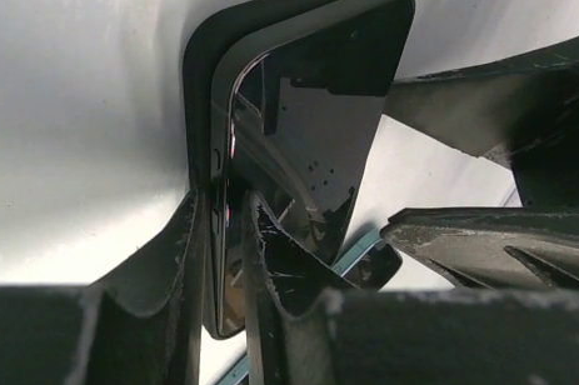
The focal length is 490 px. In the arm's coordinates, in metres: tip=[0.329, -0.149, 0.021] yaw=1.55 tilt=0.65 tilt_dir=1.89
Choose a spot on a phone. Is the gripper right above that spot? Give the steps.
Phone: at (290, 69)
Spot straight below the gripper: (200, 177)
Gap right in the image ≈ 0.018 m
Gap up in the image ≈ 0.042 m
Image right, in the arm's axes = (cos(yaw), sin(yaw)) = (cos(1.55), sin(1.55)) = (0.021, 1.000)
Image up, in the arm's axes = (-sin(yaw), cos(yaw)) = (-1.000, 0.021)
Move = gap right × image right + gap up × image up = 0.018 × (0.021, 1.000) + 0.042 × (-1.000, 0.021) = (-0.042, 0.019) m
Goal = tip + move = (0.329, -0.149) + (-0.042, 0.019) = (0.287, -0.130) m
Distance to move = √((-0.042)² + 0.019²) = 0.046 m
Lined up (within 0.02 m)? 0.046 ≥ 0.02, so no
